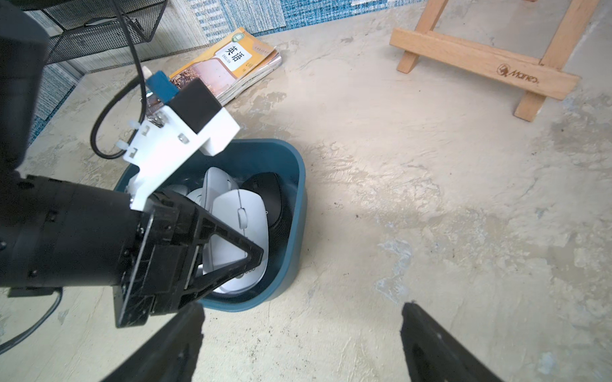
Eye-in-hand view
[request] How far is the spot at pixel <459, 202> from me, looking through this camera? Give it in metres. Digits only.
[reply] 0.241
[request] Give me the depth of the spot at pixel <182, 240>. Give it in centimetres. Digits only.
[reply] 15.0
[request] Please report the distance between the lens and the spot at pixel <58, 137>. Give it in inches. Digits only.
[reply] 20.0
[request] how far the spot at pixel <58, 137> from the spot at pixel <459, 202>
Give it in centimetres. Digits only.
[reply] 79.1
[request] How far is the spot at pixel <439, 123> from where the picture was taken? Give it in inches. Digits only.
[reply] 11.3
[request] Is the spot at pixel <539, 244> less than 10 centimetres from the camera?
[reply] no
